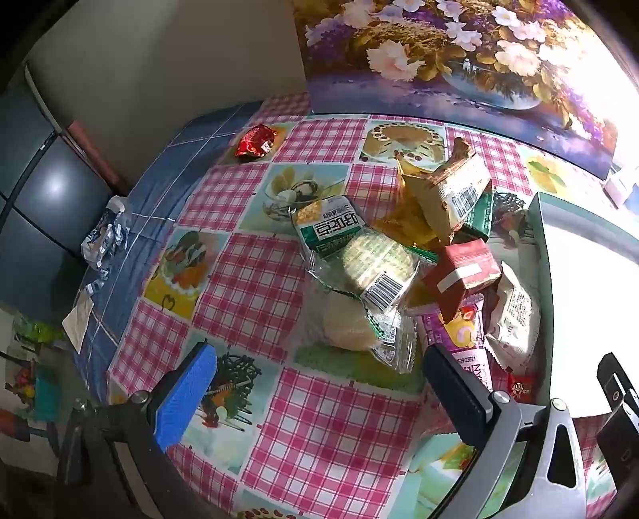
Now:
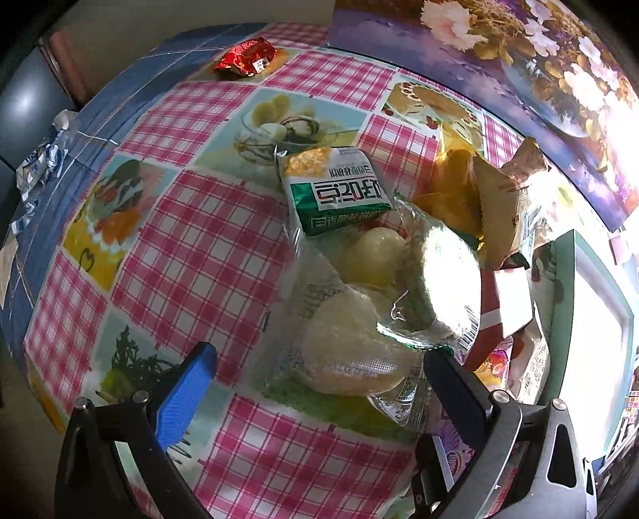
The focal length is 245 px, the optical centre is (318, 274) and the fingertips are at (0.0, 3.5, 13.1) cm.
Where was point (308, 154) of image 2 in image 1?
[308, 208]
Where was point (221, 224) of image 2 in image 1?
[264, 263]
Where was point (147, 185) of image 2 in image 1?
[208, 247]
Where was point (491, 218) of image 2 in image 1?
[428, 212]
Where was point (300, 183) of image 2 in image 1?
[306, 226]
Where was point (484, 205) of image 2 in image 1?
[422, 205]
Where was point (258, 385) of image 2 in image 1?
[299, 359]
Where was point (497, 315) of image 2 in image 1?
[455, 275]
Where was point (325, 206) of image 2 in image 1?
[322, 237]
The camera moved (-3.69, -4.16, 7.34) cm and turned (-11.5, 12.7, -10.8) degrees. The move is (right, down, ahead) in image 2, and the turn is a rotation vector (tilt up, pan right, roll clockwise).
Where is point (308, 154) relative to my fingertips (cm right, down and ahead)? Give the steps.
In image 1: (308, 208)
Lens distortion: small
With the camera's turn undone = (308, 208) rotated by (11.5, -12.7, 10.8) degrees = (268, 142)
Disparity in x = 268 - 308 = -40 px
Pixels from centre = 268 - 318 = -50 px
Depth = (focal length × move right - pixels from centre × move ahead) / disparity = (245 × (-3.69) - (-50) × 7.34) / (-40) = (-904.05 - (-367)) / (-40) = -537.05 / (-40) = 13.4 cm
Right of the camera ≈ -0.6 cm
Down from the camera ≈ -7.1 cm
Offset = (right, down, depth) - fingertips = (-0.6, -7.1, 13.4) - (0.0, 3.5, 13.1) = (-0.6, -10.6, 0.3) cm
Between the fingers? no
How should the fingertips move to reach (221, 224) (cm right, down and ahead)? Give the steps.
In image 1: (264, 263)
Lens distortion: too large to triangulate
Depth by eye ≈ 15.5 cm
Right of the camera ≈ -6.6 cm
Down from the camera ≈ -3.3 cm
Offset = (right, down, depth) - fingertips = (-6.6, -3.3, 15.5) - (0.0, 3.5, 13.1) = (-6.6, -6.8, 2.4) cm
Between the fingers? no
